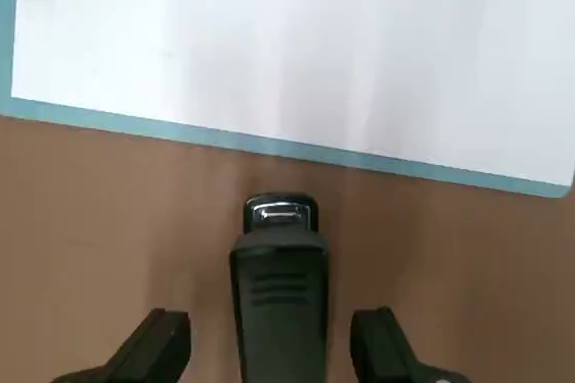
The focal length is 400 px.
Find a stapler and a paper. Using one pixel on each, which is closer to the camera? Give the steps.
Stapler: at (277, 322), depth ≈ 14.4 cm
Paper: at (307, 46), depth ≈ 20.0 cm
Compare the depths: 14.4 < 20.0
Answer: stapler
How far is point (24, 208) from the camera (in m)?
0.20
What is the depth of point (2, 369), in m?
0.21
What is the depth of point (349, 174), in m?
0.21
